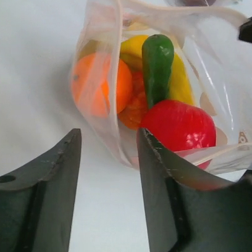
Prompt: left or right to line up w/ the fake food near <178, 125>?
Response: Right

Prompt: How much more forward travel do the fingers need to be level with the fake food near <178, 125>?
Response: About 0.048m

